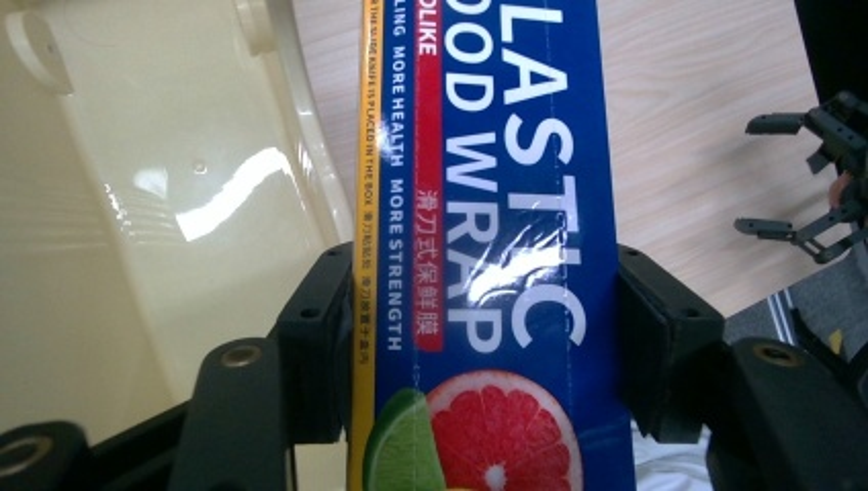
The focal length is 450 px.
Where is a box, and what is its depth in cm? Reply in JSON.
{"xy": [490, 412], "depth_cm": 7.8}
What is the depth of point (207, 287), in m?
0.33
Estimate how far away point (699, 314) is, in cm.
7.0
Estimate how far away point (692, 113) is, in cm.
44.4
